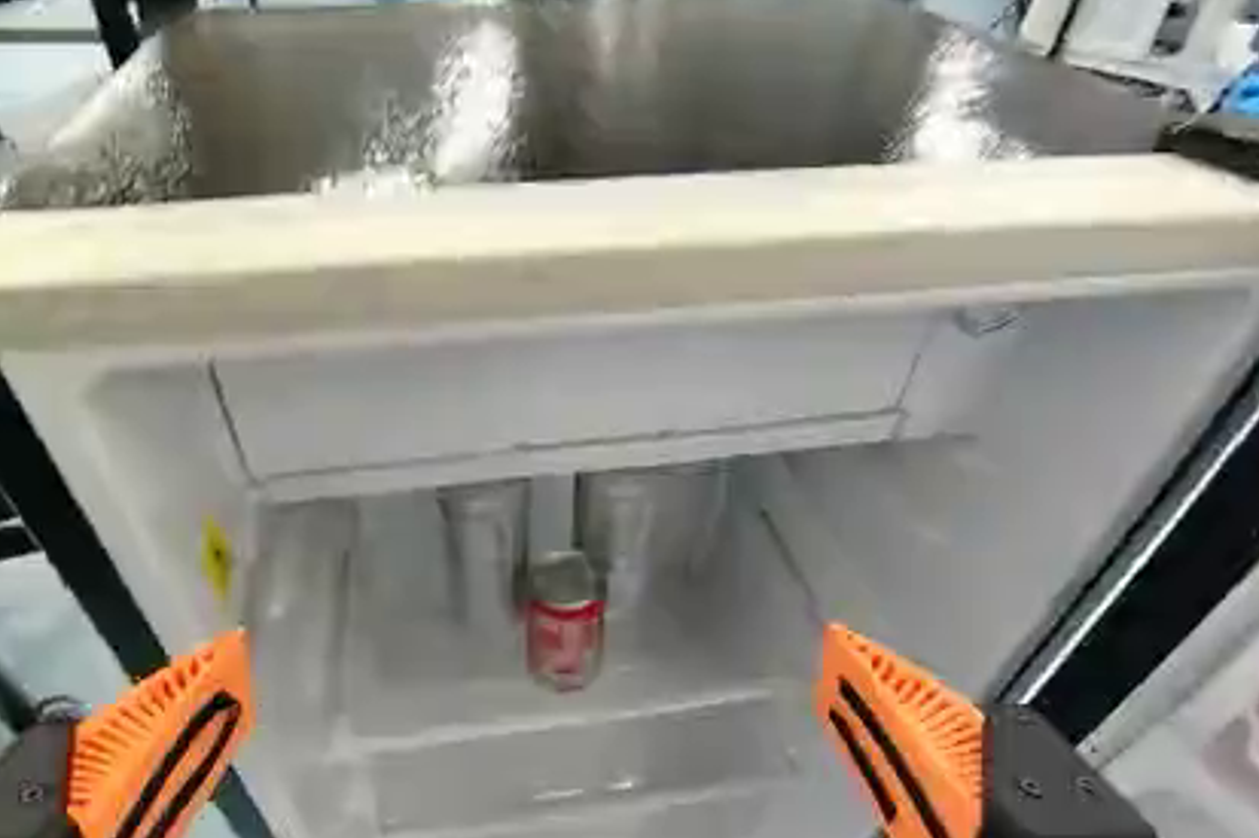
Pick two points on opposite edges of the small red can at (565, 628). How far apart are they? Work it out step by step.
Physical size ≈ 9.9 cm
Endpoints: (565, 553), (565, 690)
Size in pixels = 690 - 553 = 137 px
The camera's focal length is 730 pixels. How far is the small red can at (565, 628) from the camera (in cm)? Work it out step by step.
Distance from the camera = focal length · physical size / size in pixels = 730 · 9.9 / 137 = 52.8 cm
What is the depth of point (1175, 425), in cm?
27.7
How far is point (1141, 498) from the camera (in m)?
0.302
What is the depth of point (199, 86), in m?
0.303
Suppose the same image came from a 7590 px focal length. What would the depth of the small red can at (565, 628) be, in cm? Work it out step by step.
Distance from the camera = focal length · physical size / size in pixels = 7590 · 9.9 / 137 = 548.5 cm
